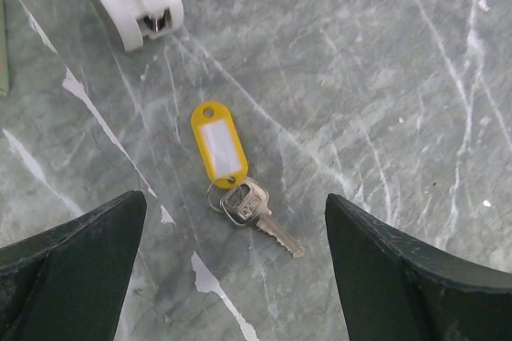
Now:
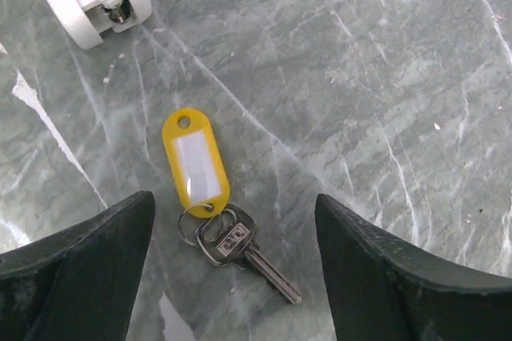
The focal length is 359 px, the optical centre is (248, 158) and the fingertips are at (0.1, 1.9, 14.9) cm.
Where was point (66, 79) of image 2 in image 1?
[108, 76]
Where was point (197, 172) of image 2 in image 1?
[221, 152]
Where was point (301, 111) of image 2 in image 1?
[299, 106]
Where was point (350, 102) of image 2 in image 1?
[336, 100]
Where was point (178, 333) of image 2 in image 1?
[207, 283]
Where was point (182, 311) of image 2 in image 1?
[210, 265]
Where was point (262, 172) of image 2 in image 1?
[271, 154]
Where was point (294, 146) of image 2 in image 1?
[295, 133]
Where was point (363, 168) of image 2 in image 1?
[348, 151]
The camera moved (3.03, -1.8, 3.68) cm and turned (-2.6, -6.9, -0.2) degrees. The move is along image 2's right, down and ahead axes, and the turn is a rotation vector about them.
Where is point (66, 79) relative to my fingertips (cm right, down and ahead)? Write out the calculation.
Match in image 1: (108, 76)
Lens distortion: small
Without the rotation = (108, 76) rotated by (2.6, 6.9, 0.2) degrees = (155, 62)
Shift in x = 155 - 66 = 89 px
Pixels from centre = 155 - 248 = -93 px
Depth = (focal length * move right - pixels from centre * move ahead) / shift = (359 * 3.03 - (-93) * 3.68) / 89 = (1087.77 - (-342.24)) / 89 = 1430.01 / 89 = 16.1 cm
Right of the camera = (x - centre x) * depth / focal length = (66 - 248) * 16.1 / 359 = -8.2 cm
Down from the camera = (y - centre y) * depth / focal length = (79 - 158) * 16.1 / 359 = -3.5 cm
Offset = (right, down, depth) - fingertips = (-8.2, -3.5, 16.1) - (0.1, 1.9, 14.9) = (-8.3, -5.4, 1.2) cm
Between the fingers? no
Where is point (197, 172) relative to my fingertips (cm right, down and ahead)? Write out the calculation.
Match in image 1: (221, 152)
Lens distortion: small
Without the rotation = (221, 152) rotated by (2.6, 6.9, 0.2) degrees = (264, 136)
Shift in x = 264 - 197 = 67 px
Pixels from centre = 264 - 248 = 16 px
Depth = (focal length * move right - pixels from centre * move ahead) / shift = (359 * 3.03 - 16 * 3.68) / 67 = (1087.77 - 58.88) / 67 = 1028.89 / 67 = 15.4 cm
Right of the camera = (x - centre x) * depth / focal length = (197 - 248) * 15.4 / 359 = -2.2 cm
Down from the camera = (y - centre y) * depth / focal length = (172 - 158) * 15.4 / 359 = 0.6 cm
Offset = (right, down, depth) - fingertips = (-2.2, 0.6, 15.4) - (0.1, 1.9, 14.9) = (-2.3, -1.3, 0.5) cm
Between the fingers? maybe
